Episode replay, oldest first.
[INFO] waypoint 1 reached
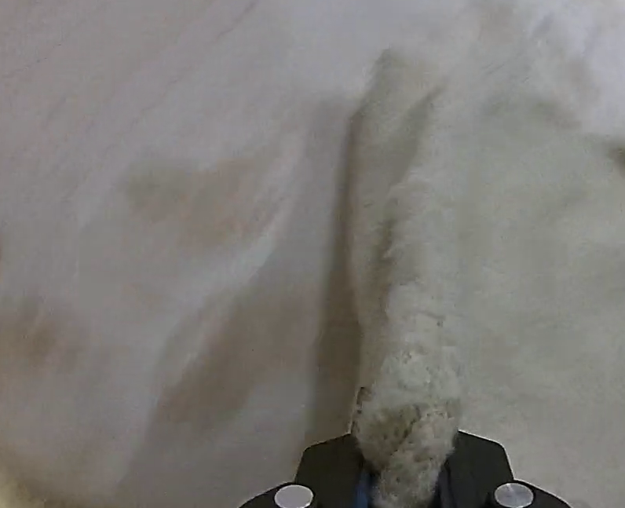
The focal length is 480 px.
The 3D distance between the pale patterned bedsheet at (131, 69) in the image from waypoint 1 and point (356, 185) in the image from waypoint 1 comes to 125 mm.
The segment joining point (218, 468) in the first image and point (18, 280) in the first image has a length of 104 mm.
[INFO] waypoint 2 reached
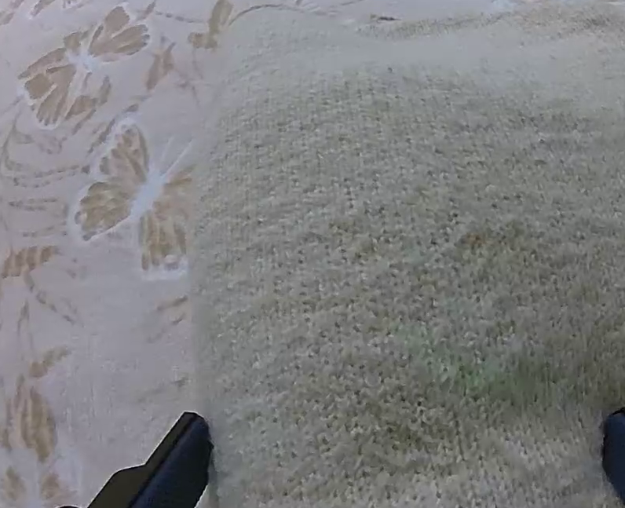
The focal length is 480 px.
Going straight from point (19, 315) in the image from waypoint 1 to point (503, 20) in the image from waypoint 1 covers 379 mm.
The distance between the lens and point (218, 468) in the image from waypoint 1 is 162 mm.
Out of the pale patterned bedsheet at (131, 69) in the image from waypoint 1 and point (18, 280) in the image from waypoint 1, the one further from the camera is the pale patterned bedsheet at (131, 69) in the image from waypoint 1.
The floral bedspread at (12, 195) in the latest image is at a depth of 272 mm.
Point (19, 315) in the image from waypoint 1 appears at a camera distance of 160 mm.
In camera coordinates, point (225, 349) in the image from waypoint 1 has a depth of 180 mm.
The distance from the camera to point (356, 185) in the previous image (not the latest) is 225 mm.
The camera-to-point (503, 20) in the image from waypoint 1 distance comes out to 339 mm.
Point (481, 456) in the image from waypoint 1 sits 85 mm from the camera.
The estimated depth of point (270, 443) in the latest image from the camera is 100 mm.
